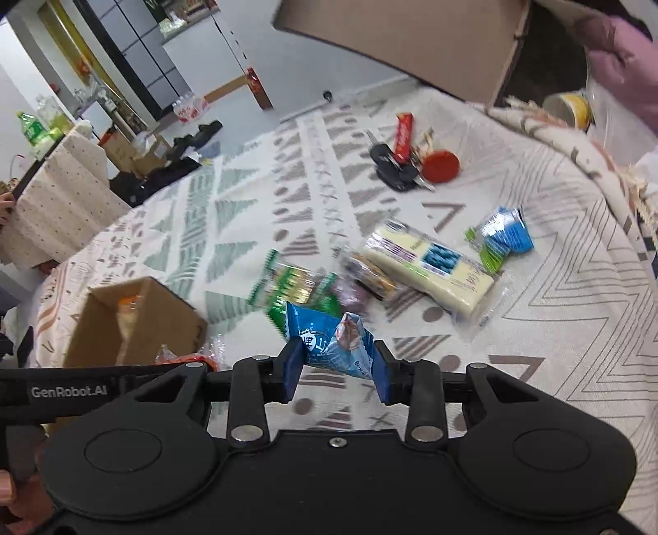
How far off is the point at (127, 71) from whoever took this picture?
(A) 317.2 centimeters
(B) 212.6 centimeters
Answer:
(B)
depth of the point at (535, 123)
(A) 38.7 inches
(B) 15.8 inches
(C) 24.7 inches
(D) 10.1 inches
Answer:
(D)
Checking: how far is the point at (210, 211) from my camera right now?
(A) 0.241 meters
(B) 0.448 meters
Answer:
(B)
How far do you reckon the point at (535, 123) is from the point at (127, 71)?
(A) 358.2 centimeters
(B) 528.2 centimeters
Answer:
(A)
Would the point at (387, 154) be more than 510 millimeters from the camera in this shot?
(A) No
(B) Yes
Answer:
(A)
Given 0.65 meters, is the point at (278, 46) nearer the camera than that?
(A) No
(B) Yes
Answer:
(A)
